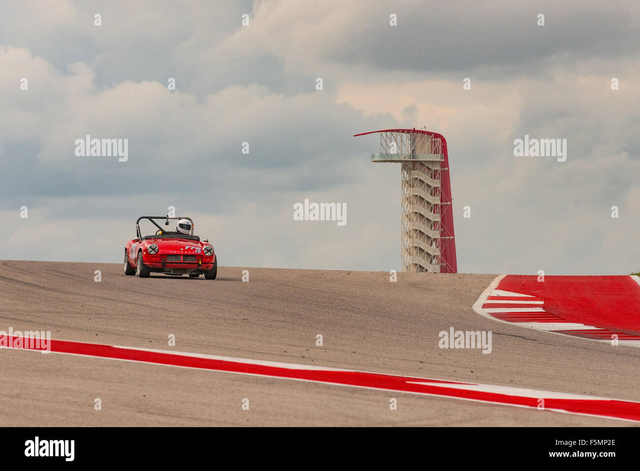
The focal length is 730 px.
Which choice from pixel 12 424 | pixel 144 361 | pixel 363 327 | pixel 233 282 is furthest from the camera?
pixel 233 282

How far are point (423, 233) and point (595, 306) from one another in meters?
49.4

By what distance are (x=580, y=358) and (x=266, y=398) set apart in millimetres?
5426

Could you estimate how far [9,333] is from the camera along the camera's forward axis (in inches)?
404

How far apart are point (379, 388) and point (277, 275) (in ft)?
49.9

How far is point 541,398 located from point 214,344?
15.0ft

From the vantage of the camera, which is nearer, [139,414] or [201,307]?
[139,414]

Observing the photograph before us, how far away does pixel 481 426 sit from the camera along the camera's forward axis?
608 cm

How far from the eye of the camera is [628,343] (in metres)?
12.2

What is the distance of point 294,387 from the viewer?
287 inches

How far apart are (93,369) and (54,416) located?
73.3 inches

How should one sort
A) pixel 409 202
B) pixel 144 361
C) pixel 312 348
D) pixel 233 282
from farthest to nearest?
1. pixel 409 202
2. pixel 233 282
3. pixel 312 348
4. pixel 144 361

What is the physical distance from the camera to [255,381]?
753 cm

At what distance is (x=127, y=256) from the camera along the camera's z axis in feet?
65.9

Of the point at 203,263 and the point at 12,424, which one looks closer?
the point at 12,424

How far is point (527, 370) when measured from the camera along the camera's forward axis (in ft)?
29.8

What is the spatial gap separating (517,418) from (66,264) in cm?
2099

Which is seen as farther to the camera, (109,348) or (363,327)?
(363,327)

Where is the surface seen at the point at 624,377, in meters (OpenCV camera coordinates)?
(3.76, 1.75, 8.95)

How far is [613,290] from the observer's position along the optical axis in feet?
66.3

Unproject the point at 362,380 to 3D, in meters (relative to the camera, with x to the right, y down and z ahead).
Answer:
(0.46, 1.58, 7.91)

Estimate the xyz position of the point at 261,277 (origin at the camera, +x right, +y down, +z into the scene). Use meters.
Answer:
(-1.72, 1.23, 21.41)

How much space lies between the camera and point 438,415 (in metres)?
6.41
